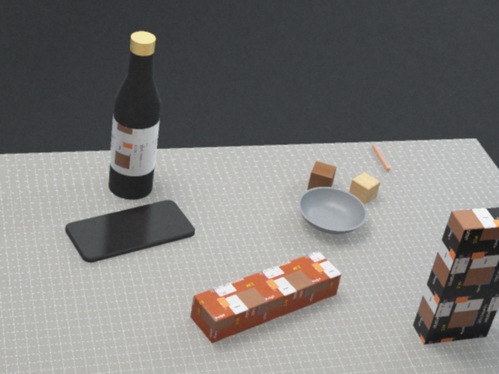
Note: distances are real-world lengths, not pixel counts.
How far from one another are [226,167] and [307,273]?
271 millimetres

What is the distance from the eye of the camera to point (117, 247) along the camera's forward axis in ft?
4.053

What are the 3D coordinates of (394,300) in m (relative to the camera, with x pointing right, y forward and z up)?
(0.183, 1.242, -0.143)

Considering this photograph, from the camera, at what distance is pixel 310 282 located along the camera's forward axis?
1191 millimetres

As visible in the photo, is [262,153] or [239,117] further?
[239,117]

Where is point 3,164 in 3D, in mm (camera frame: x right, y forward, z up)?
(-336, 1350, 30)

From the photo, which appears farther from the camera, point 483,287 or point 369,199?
point 369,199

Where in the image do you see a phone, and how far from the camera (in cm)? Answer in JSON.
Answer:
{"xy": [129, 231], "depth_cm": 126.3}

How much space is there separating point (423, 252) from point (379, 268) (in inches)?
3.09

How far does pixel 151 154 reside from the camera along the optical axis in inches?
51.12

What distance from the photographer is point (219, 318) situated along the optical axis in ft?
3.678

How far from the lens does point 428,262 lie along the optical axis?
1310 millimetres

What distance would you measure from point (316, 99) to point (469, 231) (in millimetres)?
2003

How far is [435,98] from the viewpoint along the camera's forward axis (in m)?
3.164

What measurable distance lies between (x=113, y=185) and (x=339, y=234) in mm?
309

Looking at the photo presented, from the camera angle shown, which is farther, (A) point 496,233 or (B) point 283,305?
(B) point 283,305

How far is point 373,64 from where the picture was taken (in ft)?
10.787

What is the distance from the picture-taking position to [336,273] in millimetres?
1212
